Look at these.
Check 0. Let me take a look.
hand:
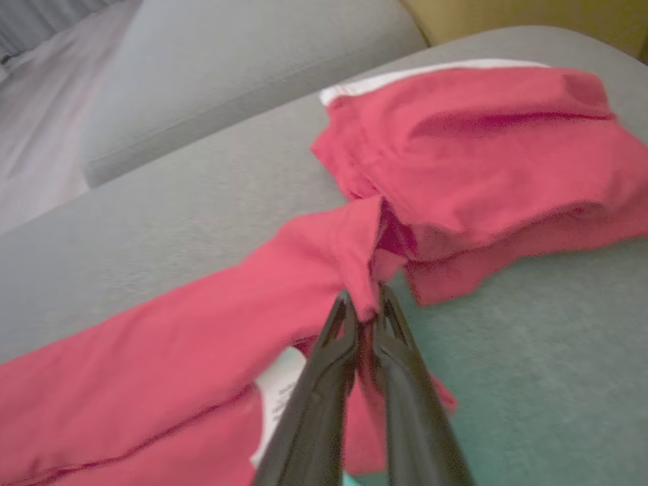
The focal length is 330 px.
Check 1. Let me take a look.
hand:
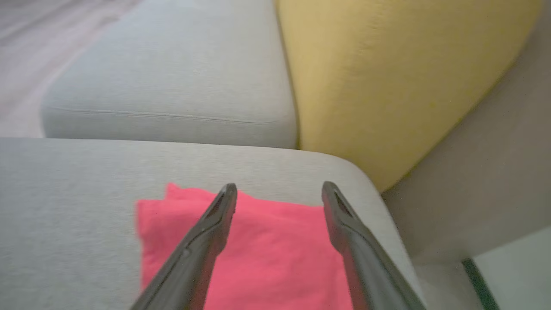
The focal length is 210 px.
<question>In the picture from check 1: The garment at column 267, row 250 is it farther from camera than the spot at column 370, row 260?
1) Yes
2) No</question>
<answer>1)</answer>
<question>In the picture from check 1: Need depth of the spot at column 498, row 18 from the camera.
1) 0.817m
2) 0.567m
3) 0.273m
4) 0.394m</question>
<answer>3)</answer>
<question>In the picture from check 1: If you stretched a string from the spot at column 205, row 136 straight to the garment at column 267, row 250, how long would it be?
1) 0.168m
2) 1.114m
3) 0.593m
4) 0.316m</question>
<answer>4)</answer>
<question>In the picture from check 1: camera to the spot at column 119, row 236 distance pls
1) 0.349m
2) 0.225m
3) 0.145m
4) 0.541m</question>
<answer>2)</answer>
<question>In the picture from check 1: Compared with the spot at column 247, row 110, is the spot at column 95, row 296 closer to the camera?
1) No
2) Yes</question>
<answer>2)</answer>
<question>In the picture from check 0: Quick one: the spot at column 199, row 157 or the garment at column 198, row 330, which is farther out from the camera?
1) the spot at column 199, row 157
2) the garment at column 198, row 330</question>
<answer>1)</answer>
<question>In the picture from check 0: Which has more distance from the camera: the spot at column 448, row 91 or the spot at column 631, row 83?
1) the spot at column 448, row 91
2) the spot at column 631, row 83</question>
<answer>2)</answer>
